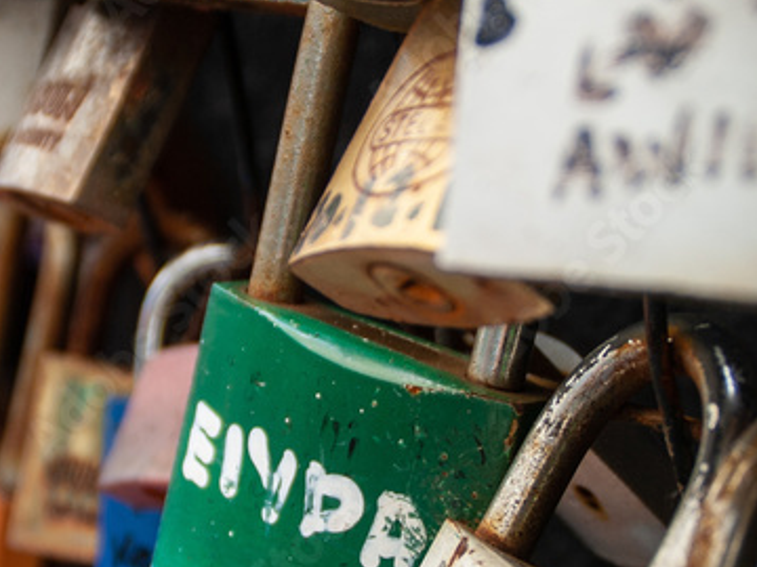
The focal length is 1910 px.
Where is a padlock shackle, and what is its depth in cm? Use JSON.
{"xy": [303, 150], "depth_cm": 23.0}
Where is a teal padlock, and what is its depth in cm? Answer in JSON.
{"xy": [322, 427], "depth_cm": 21.0}
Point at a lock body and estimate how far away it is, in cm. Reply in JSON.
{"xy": [657, 59], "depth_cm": 15.2}
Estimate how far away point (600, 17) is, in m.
0.15
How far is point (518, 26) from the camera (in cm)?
15.7
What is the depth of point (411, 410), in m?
0.21
